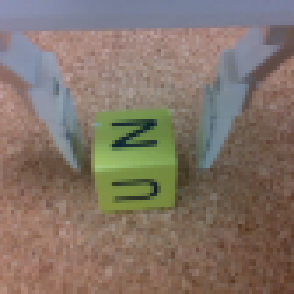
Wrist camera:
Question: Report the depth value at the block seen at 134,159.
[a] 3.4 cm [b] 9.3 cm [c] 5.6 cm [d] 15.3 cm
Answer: d

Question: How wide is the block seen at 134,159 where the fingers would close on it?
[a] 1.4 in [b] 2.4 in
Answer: a

